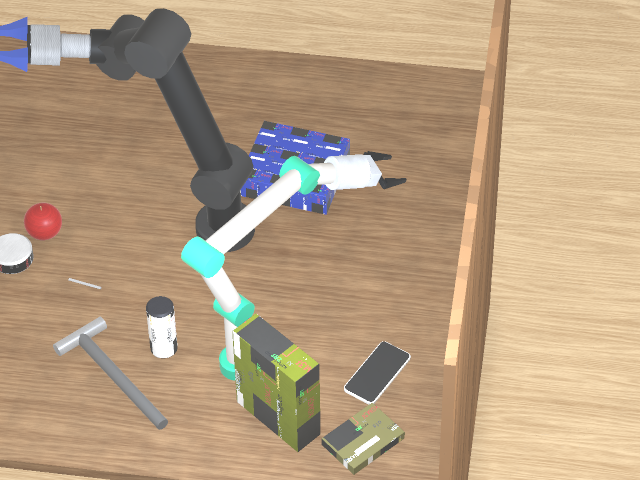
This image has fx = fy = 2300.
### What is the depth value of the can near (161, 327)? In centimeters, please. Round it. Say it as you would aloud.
four hundred thirty-nine centimetres

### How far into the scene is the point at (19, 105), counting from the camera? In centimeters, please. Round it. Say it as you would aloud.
four hundred ninety-two centimetres

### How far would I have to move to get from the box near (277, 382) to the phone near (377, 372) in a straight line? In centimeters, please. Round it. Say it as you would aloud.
twenty-nine centimetres

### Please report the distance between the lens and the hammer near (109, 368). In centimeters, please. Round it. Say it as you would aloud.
four hundred forty-two centimetres

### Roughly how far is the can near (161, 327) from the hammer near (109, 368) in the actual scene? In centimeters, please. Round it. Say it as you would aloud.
thirteen centimetres

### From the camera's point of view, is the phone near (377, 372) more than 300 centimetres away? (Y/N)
Y

